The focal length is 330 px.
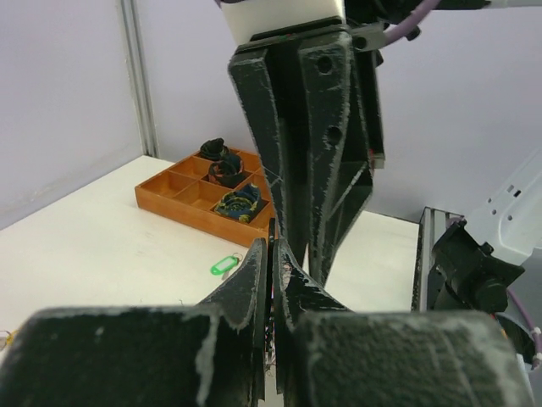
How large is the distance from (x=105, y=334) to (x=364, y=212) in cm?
69.5

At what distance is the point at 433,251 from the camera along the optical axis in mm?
430

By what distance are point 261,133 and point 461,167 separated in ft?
2.014

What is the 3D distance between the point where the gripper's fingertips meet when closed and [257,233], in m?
0.406

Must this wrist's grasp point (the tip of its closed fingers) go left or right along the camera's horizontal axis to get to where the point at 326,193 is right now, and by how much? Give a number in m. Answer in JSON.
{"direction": "right", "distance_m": 0.028}

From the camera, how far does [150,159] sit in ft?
2.823

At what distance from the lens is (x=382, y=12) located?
0.205 meters

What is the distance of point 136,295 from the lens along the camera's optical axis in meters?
0.482

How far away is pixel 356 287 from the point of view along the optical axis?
1.691 feet

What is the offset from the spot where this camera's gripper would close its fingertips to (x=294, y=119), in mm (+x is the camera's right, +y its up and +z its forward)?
(12, 65, 32)

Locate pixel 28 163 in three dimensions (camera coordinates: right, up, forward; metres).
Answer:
(-0.483, 0.077, 0.636)

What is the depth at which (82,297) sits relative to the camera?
18.67 inches

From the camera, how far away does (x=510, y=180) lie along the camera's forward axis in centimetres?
36.2

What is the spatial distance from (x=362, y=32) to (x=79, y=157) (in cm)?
75.8

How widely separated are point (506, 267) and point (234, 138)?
0.629 meters

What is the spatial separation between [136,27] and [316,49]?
2.594 ft

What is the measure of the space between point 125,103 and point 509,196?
0.824 m

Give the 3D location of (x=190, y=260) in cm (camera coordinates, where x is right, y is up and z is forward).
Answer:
(-14.2, -9.6, 55.1)

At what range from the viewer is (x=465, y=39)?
557 millimetres

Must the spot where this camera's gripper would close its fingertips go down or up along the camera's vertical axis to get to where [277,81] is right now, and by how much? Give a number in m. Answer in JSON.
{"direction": "up", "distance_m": 0.081}

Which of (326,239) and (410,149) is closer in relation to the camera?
(326,239)

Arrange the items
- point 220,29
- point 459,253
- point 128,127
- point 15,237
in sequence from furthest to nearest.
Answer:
point 128,127
point 220,29
point 15,237
point 459,253

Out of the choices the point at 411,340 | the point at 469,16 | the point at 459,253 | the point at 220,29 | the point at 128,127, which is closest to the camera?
the point at 411,340

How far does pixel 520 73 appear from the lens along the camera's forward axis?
54.9 centimetres

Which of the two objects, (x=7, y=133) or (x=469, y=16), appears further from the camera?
(x=7, y=133)

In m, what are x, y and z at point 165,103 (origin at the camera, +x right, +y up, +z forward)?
(-0.286, 0.258, 0.850)

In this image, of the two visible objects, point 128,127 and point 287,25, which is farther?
point 128,127
